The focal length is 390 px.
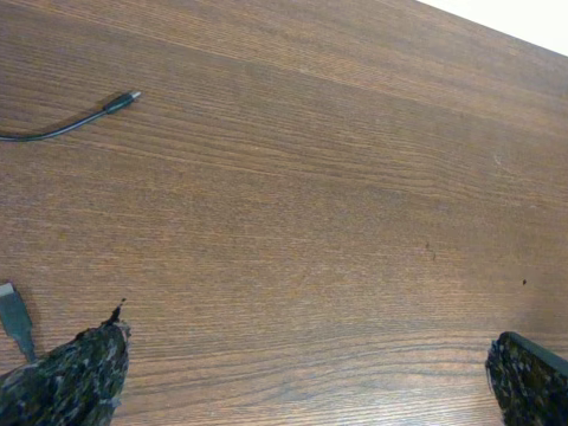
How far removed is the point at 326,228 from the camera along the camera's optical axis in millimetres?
317

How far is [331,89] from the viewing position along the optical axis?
1.192 ft

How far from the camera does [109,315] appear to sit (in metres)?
0.250

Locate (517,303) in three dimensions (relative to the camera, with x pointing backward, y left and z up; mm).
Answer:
(-359, -231, -90)

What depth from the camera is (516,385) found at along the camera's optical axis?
0.082m

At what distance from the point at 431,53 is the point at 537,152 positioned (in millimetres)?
177

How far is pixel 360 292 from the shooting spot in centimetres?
30.9

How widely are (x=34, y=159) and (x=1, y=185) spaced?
25mm

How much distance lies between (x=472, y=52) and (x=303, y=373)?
42.2 centimetres

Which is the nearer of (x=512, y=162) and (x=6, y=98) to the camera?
(x=6, y=98)

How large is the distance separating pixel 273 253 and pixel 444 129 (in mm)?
238

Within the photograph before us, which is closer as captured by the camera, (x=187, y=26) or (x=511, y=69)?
(x=187, y=26)

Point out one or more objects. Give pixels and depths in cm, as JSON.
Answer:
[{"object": "plug", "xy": [12, 310], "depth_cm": 23.4}]

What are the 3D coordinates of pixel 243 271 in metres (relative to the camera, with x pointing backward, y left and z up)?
(-0.285, 0.029, -0.043)

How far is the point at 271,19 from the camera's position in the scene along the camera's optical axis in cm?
36.5

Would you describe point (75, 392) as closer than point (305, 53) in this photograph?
Yes

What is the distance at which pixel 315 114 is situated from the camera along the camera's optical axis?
0.348 m

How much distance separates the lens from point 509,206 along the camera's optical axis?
1.300 ft
